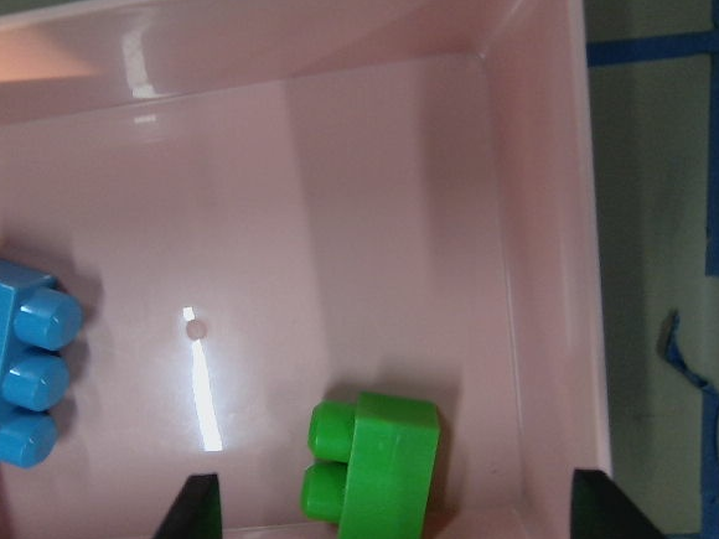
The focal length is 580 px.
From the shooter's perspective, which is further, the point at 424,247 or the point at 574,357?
the point at 424,247

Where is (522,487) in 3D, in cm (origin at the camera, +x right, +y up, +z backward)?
(8.6, -11.5, -30.3)

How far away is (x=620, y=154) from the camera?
0.28 metres

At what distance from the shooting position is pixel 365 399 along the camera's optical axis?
0.959ft

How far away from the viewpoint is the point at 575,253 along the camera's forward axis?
20.3cm

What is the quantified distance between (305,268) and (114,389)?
0.12m

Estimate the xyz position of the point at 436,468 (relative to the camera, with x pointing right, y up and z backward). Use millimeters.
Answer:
(41, -106, -304)

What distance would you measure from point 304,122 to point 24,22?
0.13 metres

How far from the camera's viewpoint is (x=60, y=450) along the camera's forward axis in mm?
315

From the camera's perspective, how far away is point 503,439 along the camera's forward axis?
11.80 inches

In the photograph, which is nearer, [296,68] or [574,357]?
[574,357]

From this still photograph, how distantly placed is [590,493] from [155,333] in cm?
23.4

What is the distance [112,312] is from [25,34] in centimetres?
15.2

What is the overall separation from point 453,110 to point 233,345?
162 mm

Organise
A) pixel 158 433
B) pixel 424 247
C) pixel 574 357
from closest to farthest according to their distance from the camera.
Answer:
pixel 574 357 < pixel 424 247 < pixel 158 433

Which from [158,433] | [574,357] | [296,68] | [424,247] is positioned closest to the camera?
[574,357]

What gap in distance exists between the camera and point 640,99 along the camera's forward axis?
10.76 inches

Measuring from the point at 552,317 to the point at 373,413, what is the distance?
9.8 cm

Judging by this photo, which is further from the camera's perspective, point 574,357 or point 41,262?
point 41,262

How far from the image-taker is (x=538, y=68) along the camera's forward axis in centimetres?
21.5

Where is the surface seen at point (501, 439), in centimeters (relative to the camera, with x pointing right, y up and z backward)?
(7.4, -8.8, -30.0)

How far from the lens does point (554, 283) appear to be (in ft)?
0.74

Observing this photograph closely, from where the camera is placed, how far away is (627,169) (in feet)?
0.91
